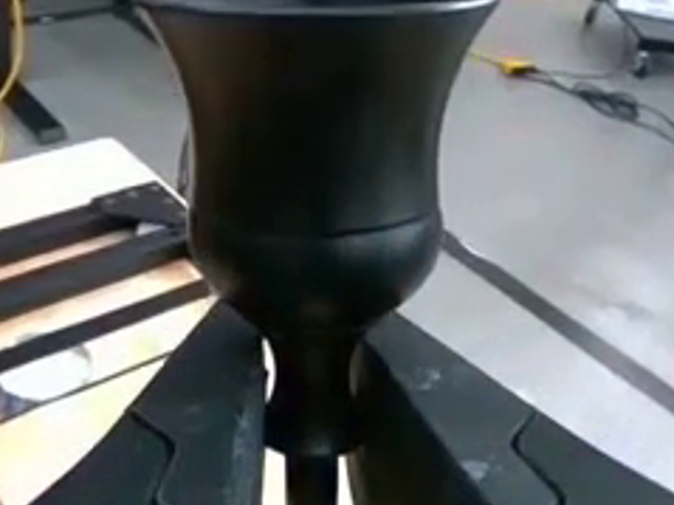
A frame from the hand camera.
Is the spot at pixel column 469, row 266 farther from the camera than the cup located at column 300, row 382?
yes
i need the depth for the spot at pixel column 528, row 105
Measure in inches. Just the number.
122.9
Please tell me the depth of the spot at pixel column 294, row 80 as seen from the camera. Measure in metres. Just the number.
0.082
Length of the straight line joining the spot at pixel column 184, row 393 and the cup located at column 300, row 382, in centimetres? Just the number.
2.0
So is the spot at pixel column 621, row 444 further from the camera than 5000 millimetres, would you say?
no
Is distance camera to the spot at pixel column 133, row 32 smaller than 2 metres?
no
